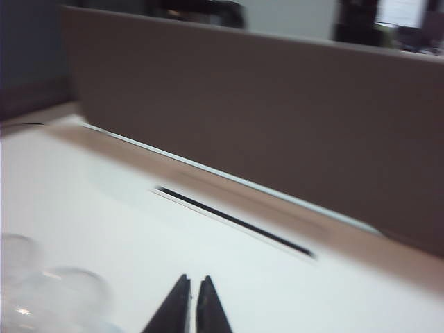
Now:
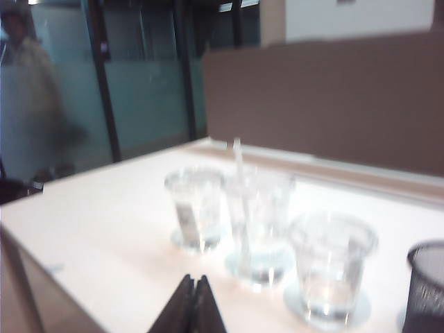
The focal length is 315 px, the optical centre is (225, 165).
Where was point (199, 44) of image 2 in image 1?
out of view
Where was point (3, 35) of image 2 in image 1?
out of view
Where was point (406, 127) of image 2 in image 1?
[283, 150]
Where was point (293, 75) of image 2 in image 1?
[173, 69]
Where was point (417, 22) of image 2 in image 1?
out of view
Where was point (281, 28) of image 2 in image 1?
out of view
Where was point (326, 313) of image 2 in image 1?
out of view
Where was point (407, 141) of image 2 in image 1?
[284, 164]
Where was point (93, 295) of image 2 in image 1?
out of view
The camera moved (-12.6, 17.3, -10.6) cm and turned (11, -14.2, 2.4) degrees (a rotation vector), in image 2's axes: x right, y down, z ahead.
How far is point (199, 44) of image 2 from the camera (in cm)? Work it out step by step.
In image 1: out of view, so can't triangulate
Depth: about 403.6 cm
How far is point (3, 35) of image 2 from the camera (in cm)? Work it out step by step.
In image 1: out of view, so can't triangulate
Depth: about 249.0 cm
